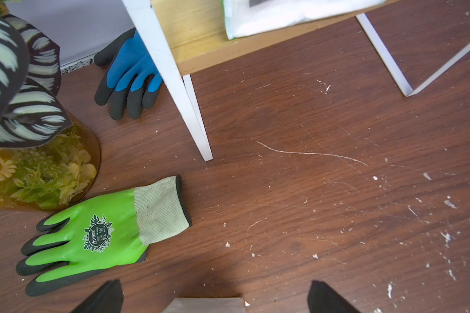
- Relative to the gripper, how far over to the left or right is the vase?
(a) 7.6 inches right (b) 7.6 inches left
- (b)
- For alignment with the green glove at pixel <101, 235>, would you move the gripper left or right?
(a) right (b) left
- (b)
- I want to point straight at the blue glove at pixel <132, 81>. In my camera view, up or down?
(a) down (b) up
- (b)
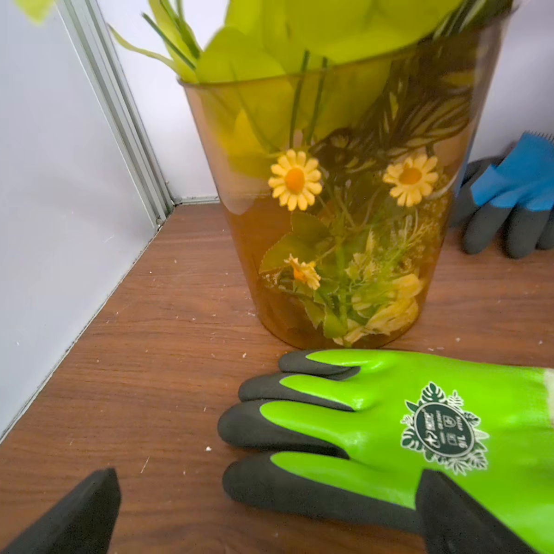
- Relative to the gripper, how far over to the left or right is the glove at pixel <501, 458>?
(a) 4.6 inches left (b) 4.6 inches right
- (b)
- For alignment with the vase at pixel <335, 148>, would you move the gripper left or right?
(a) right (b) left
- (a)
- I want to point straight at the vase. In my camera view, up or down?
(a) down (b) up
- (b)
